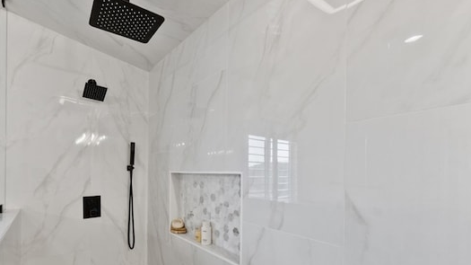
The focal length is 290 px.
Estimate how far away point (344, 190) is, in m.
1.049
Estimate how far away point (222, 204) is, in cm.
171.9
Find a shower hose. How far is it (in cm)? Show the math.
Pixel: (130, 200)
Endpoints: (130, 248), (132, 142)
Span in pixels = sqrt((132 - 130)^2 + (248 - 142)^2) = 106 px
True span ≈ 83.1 cm
Depth = focal length * true span / span in pixels = 290 * 83.1 / 106 = 227.3 cm
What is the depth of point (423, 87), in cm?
90.1
